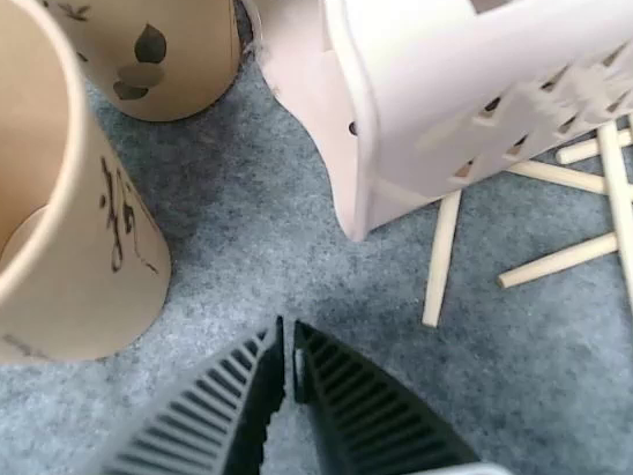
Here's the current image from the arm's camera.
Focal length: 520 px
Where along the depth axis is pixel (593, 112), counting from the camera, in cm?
14.5 centimeters

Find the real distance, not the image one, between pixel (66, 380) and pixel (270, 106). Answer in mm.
109 millimeters

